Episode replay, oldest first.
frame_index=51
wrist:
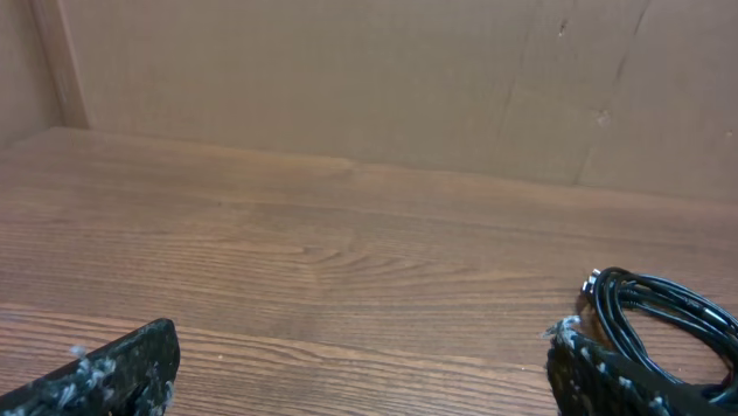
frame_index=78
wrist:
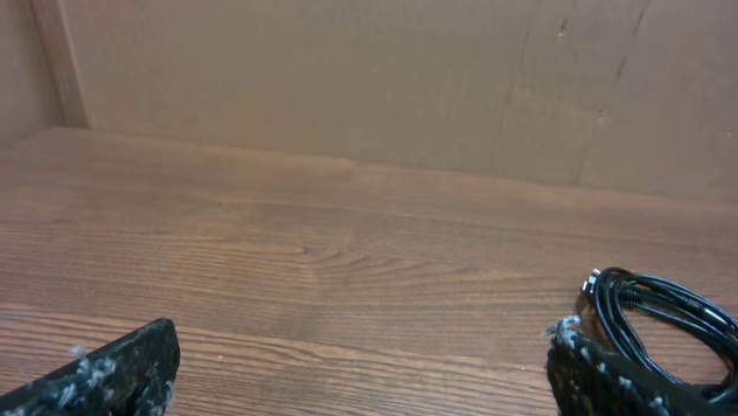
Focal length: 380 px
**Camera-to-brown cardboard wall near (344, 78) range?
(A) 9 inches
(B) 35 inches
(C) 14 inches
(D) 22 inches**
D

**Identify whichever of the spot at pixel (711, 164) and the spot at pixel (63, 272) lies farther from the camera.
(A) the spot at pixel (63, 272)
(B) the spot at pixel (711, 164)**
B

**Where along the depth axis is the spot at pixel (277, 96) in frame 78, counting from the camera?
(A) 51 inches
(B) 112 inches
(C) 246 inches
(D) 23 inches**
D

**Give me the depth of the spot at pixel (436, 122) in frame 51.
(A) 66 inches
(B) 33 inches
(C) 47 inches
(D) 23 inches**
D

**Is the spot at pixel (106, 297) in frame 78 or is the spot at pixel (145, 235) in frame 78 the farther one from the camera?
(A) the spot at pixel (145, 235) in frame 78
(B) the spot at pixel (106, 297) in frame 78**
A

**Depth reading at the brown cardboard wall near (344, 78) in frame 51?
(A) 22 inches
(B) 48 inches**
A

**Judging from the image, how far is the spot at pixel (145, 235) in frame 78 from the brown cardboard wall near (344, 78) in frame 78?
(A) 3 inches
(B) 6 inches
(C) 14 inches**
C

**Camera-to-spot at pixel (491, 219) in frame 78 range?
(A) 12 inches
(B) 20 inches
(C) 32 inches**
B

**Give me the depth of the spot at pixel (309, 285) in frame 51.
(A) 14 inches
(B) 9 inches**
A

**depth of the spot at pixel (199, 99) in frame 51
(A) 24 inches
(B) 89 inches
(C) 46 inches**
A

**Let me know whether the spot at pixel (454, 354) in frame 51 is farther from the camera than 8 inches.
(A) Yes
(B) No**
A

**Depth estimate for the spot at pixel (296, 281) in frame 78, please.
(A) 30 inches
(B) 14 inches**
B

